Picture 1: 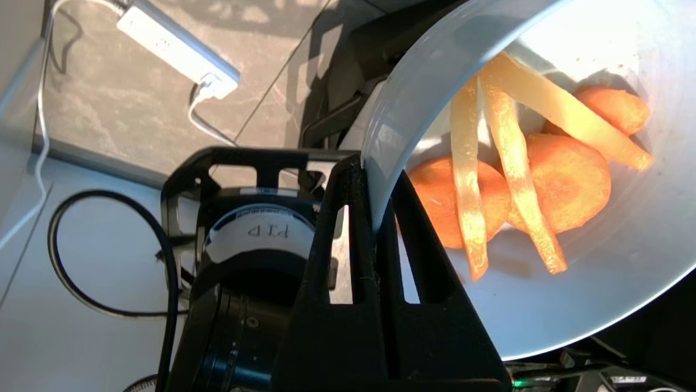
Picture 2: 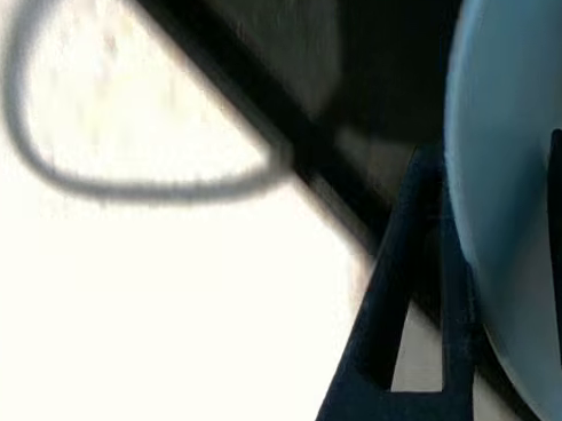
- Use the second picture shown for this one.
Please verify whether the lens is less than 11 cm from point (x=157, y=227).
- No
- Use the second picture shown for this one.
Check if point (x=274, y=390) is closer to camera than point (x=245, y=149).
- No
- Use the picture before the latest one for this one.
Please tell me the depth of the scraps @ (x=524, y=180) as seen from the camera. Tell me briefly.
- Looking through the camera, the scraps @ (x=524, y=180) is about 14.8 cm away.
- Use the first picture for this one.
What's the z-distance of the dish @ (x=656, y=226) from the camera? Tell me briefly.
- Along the camera's viewing axis, the dish @ (x=656, y=226) is 14.7 cm out.
